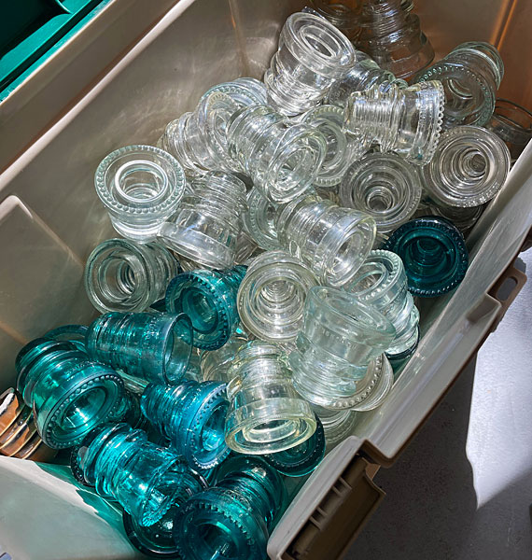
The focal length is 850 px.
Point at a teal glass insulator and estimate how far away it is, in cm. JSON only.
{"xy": [135, 471], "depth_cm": 67.0}
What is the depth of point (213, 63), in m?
0.828
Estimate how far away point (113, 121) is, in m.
0.751
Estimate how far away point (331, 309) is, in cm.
63.9
